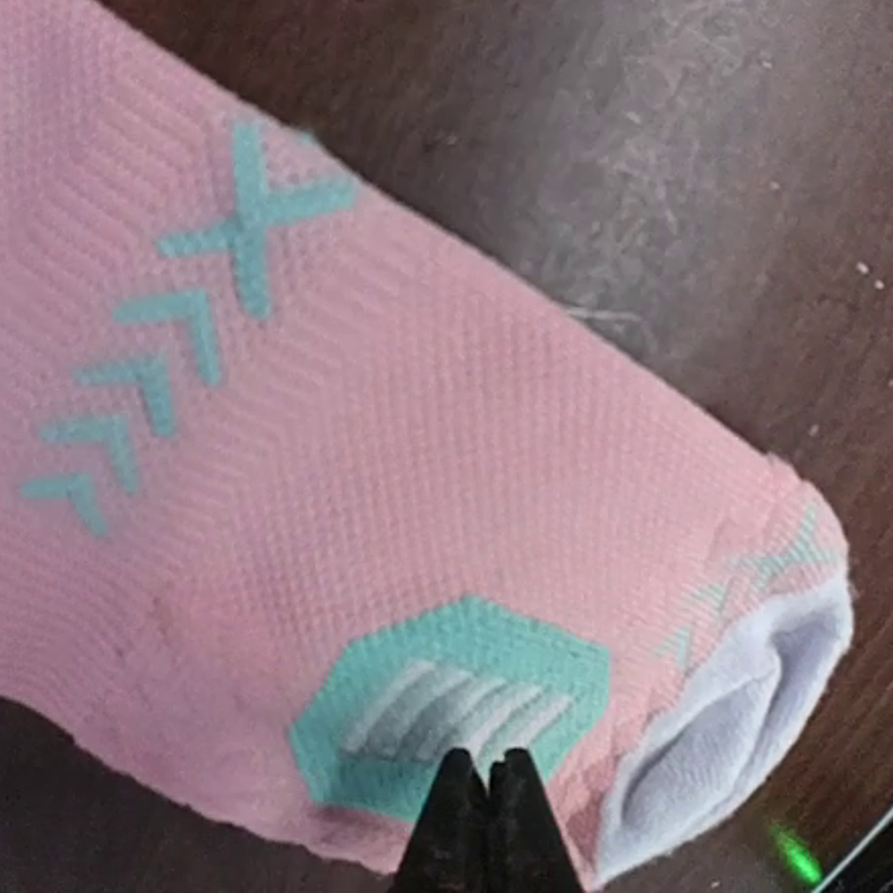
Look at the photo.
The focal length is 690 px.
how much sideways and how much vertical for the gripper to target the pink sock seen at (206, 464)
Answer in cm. 3.1 left, then 5.3 up
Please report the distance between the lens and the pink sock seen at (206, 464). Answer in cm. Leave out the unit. 7.2
